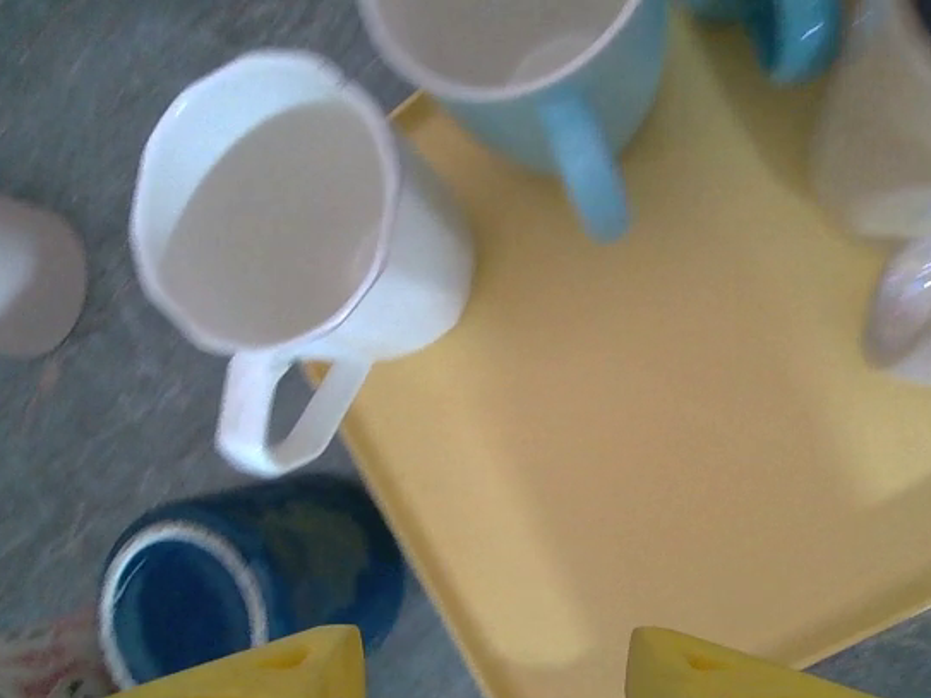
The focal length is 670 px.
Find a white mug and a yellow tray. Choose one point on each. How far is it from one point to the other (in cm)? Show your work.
White mug: at (283, 223), depth ≈ 24.0 cm
Yellow tray: at (660, 463), depth ≈ 26.1 cm
Gap across the image ≈ 16.6 cm
Depth gap = 26.1 - 24.0 = 2.1 cm
Distance = √(gap across the image² + depth gap²) = √(16.6² + 2.1²) = 16.7 cm
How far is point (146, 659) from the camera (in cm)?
23.2
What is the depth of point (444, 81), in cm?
17.9
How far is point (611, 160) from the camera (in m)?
0.18
